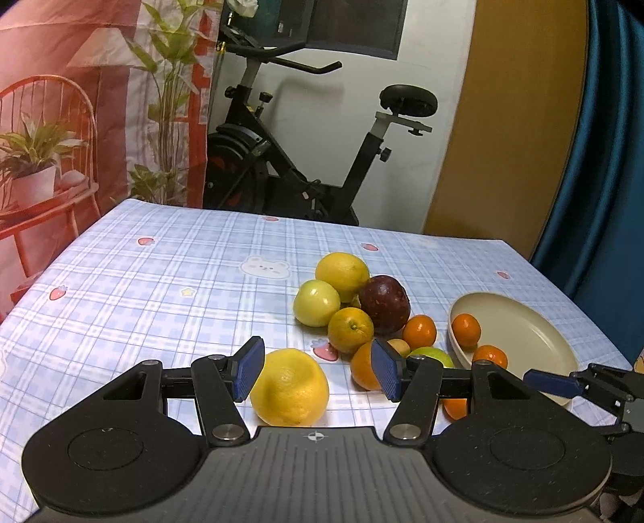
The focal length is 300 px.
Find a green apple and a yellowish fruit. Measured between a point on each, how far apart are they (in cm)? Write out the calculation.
Green apple: at (316, 302), depth ≈ 28.1 cm
Yellowish fruit: at (289, 394), depth ≈ 17.6 cm
Difference in the image plane ≈ 5.1 cm
Depth difference = 28.1 - 17.6 = 10.5 cm
Straight-line distance = sqrt(difference in the image plane^2 + depth difference^2) = sqrt(5.1^2 + 10.5^2) = 11.7 cm
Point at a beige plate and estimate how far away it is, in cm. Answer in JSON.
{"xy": [531, 342], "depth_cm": 31.7}
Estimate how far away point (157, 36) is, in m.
0.625
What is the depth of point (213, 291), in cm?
32.6
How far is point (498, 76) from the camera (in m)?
0.495
